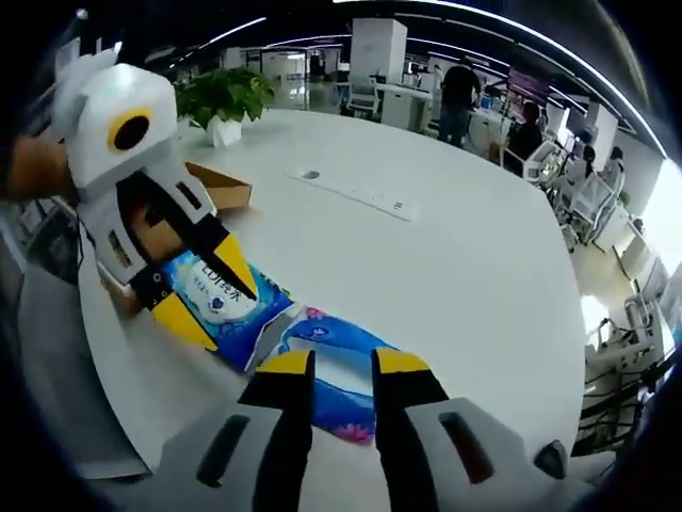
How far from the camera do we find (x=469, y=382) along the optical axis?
202 millimetres

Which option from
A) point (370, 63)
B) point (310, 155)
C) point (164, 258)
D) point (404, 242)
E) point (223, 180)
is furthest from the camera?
point (370, 63)

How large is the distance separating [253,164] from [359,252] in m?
0.408

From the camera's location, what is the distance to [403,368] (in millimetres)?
86

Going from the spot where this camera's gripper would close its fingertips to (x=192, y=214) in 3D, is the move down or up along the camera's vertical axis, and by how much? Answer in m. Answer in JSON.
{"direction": "up", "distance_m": 0.080}

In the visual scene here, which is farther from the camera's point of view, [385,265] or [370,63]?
[370,63]

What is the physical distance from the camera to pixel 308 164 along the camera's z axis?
53.7 cm

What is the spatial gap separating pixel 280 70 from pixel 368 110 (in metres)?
4.091

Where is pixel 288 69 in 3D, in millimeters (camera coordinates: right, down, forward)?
(-1458, -4950, 4498)

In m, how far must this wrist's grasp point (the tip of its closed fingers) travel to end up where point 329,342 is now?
0.067

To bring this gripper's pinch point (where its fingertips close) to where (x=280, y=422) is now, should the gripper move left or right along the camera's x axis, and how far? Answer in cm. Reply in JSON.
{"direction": "left", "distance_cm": 3.0}

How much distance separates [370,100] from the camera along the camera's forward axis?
8.499ft

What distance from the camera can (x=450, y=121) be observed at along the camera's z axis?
2.036 meters

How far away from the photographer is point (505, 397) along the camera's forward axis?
17.9 cm

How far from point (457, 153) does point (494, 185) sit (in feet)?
0.746

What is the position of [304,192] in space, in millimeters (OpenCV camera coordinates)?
(-77, -122, 447)

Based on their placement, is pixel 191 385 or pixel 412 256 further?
pixel 412 256

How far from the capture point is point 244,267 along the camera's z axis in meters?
0.149

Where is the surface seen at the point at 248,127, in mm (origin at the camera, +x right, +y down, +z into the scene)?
(-409, -547, 818)

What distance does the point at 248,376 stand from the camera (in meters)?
0.204

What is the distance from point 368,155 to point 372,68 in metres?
5.171

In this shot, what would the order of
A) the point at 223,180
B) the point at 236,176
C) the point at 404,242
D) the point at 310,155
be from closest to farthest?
the point at 404,242 → the point at 223,180 → the point at 236,176 → the point at 310,155

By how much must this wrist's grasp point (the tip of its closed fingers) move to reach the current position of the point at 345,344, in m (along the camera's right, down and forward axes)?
(-0.008, 0.026, 0.058)

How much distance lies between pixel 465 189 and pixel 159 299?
623 millimetres

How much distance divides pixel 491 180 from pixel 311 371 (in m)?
0.746

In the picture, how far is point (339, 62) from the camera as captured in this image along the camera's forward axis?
13.543ft

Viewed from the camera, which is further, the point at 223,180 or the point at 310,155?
the point at 310,155
